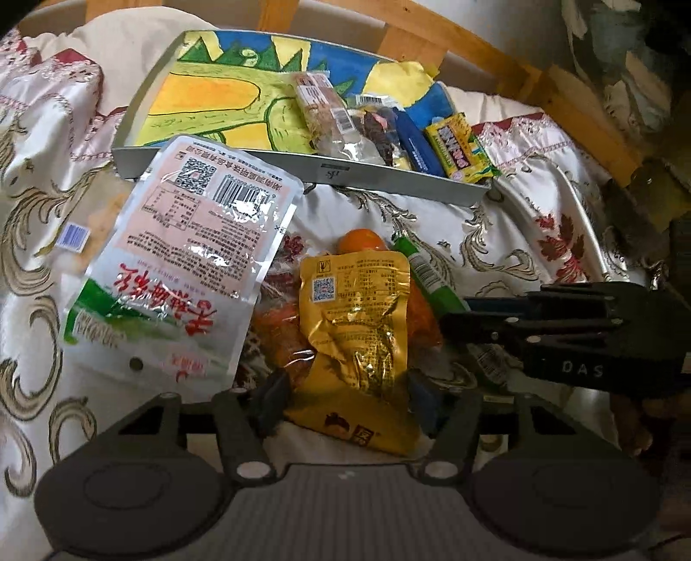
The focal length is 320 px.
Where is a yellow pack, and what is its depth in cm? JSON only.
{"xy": [353, 297], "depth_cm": 16.1}
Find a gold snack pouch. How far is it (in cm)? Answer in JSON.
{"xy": [464, 158], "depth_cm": 30.2}
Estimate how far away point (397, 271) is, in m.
0.163
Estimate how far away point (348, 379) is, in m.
0.144
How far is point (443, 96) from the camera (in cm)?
34.9
